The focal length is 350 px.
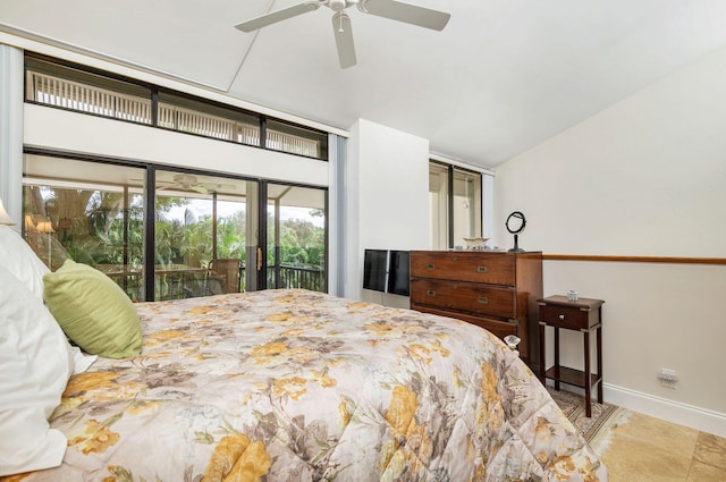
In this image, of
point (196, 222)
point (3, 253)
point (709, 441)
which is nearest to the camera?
point (3, 253)

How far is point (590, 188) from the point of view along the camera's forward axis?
3.61 metres

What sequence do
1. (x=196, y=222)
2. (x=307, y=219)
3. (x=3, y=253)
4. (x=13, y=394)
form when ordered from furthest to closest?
(x=307, y=219) > (x=196, y=222) > (x=3, y=253) > (x=13, y=394)

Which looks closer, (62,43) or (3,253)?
(3,253)

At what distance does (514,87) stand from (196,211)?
305 centimetres

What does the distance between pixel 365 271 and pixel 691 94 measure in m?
3.27

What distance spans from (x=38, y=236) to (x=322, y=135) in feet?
8.03

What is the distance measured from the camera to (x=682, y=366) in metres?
2.37

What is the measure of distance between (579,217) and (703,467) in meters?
2.37

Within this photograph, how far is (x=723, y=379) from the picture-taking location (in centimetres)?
222

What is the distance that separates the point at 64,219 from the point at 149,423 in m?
2.39

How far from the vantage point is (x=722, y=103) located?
2912 mm

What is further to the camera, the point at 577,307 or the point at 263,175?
the point at 263,175

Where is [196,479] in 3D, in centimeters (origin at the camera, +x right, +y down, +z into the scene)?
(-32, 46, 69)

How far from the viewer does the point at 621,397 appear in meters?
2.59

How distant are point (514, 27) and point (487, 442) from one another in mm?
2723

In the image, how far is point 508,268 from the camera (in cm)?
262

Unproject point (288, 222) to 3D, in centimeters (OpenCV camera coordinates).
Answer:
(-75, -18, 354)

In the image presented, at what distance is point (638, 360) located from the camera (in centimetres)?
255

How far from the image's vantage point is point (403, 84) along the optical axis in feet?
10.2

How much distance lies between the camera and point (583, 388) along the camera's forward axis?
2.65 meters

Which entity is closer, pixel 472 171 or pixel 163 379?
pixel 163 379

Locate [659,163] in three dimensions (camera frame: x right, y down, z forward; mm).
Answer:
(2662, -692, 3168)
